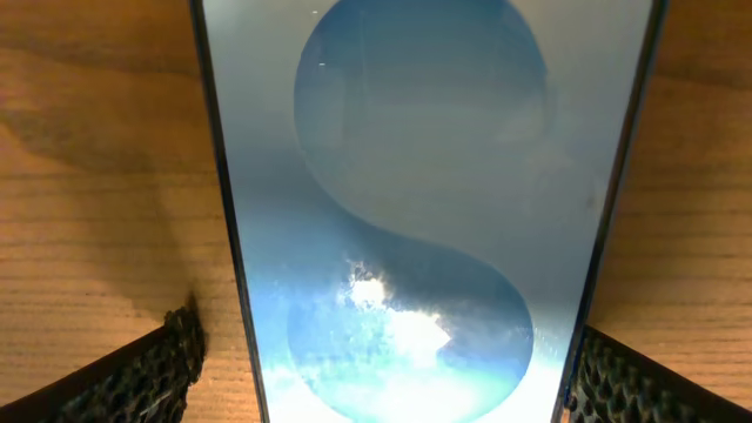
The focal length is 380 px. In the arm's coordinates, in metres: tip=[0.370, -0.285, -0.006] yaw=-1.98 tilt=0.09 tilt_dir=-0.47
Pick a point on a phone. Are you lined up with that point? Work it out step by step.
Phone: at (424, 119)
Going straight down, the gripper lands at: (374, 347)
Offset right in the image ≈ 0.008 m
Offset up in the image ≈ 0.057 m
Image right, in the arm's axes = (cos(yaw), sin(yaw)) = (cos(-1.98), sin(-1.98)) = (-0.398, -0.917)
Image up, in the arm's axes = (-sin(yaw), cos(yaw)) = (0.917, -0.398)
Move = offset right × image right + offset up × image up = 0.008 × (-0.398, -0.917) + 0.057 × (0.917, -0.398) = (0.049, -0.030) m
Goal = tip + move = (0.370, -0.285) + (0.049, -0.030) = (0.419, -0.315) m
Length of the move = √(0.049² + (-0.030)²) = 0.057 m
Lined up (within 0.02 m)? 0.057 ≥ 0.02, so no
